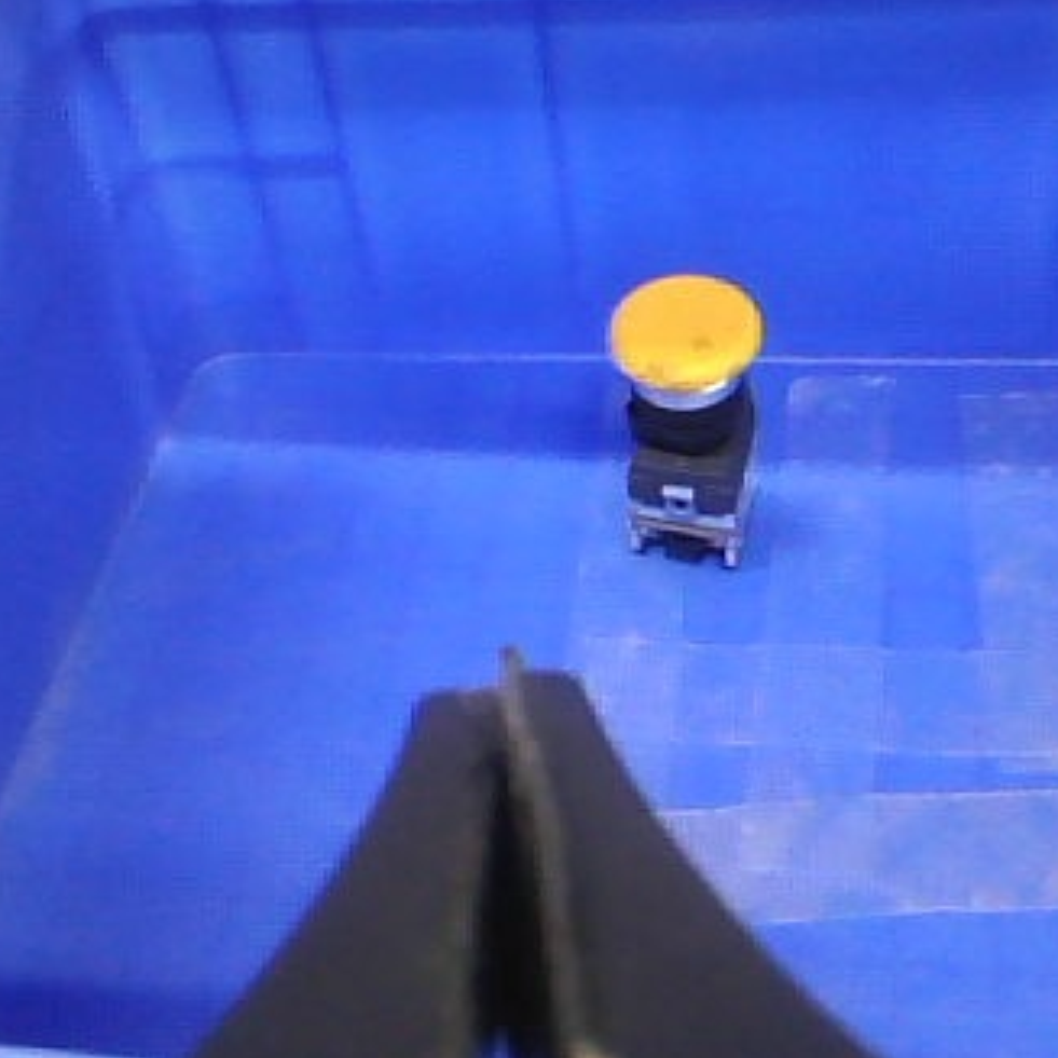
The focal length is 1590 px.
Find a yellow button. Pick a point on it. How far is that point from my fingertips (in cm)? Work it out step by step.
Where the fingertips would meet: at (513, 804), depth ≈ 11.7 cm
Yellow button: at (687, 331), depth ≈ 39.6 cm
Ahead = object depth - fingertip depth = 39.6 - 11.7 = 27.9 cm
Right of the fingertips ≈ 5.1 cm
Down from the fingertips ≈ -4.1 cm
Total distance = sqrt(ahead^2 + right^2 + down^2) = sqrt(27.9^2 + 5.1^2 + (-4.1)^2) = 28.7 cm
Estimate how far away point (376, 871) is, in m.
0.086
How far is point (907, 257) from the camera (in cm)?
45.7
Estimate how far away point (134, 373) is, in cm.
48.7
